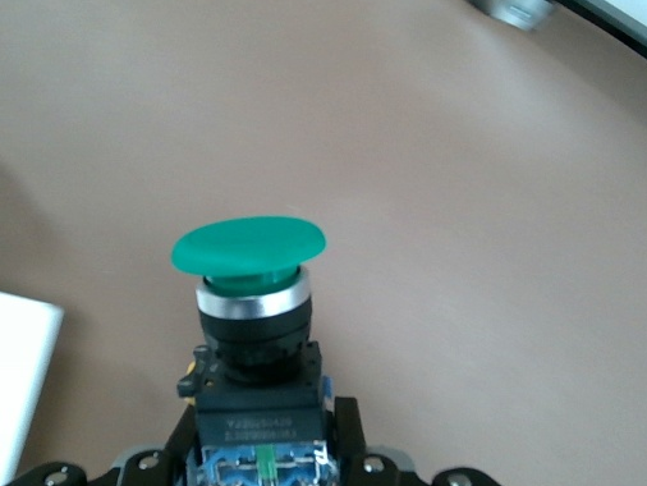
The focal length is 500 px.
**Question:** Point to the green cap, then give the depth in millimetres. Not visible? Then just say 'NOT_FOUND'.
**Answer:** (x=248, y=248), 120 mm

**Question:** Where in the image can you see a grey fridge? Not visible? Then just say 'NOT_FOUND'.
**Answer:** NOT_FOUND

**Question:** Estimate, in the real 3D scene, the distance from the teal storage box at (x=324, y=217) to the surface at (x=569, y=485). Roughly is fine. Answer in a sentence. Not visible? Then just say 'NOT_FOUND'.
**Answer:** NOT_FOUND

**Question:** What is the depth value of the surface at (x=171, y=74)? Roughly is fine. Tell me briefly.
**Answer:** 431 mm, roughly.

